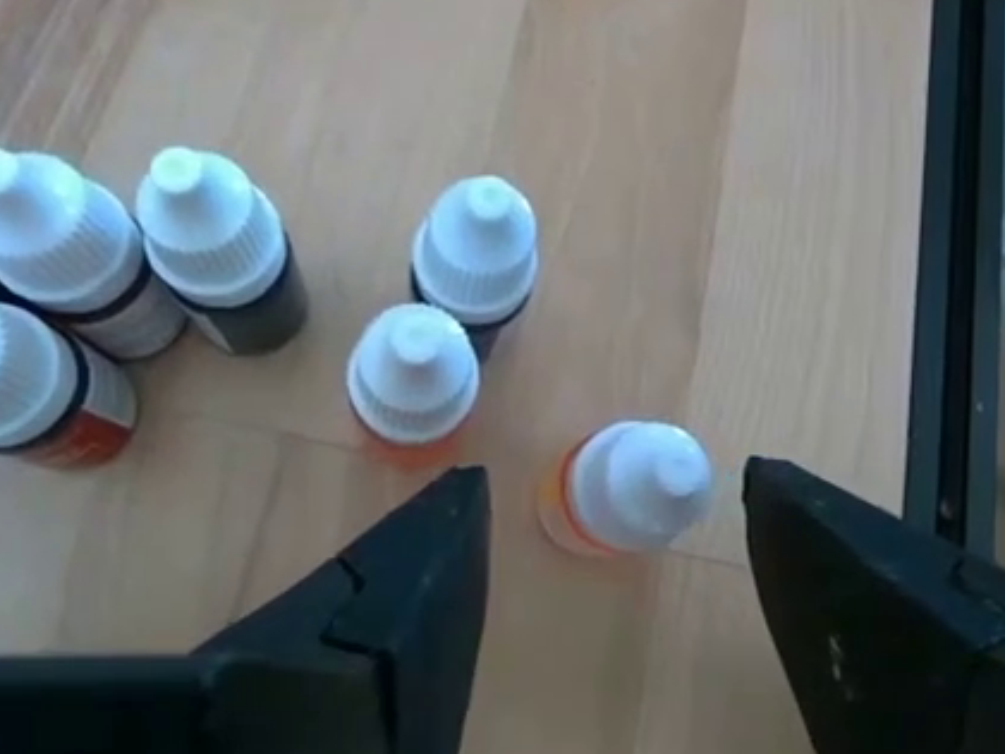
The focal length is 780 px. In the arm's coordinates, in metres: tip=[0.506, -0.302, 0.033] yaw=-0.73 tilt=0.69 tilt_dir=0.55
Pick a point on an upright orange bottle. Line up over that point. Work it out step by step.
Upright orange bottle: at (623, 489)
Spot straight below the gripper: (611, 482)
Error right in the image ~ -0.004 m
Error up in the image ~ -0.003 m
Image right, in the arm's axes = (cos(yaw), sin(yaw)) = (cos(-0.73), sin(-0.73)) = (0.745, -0.667)
Image up, in the arm's axes = (-sin(yaw), cos(yaw)) = (0.667, 0.745)
Move = error right * image right + error up * image up = -0.004 * (0.745, -0.667) + (-0.003) * (0.667, 0.745) = (-0.005, 0.000) m
Goal = tip + move = (0.506, -0.302) + (-0.005, 0.000) = (0.501, -0.302) m
Distance to move = sqrt((-0.005)**2 + 0.000**2) = 0.005 m
Already lined up (within 0.02 m)? 0.005 < 0.02, so yes
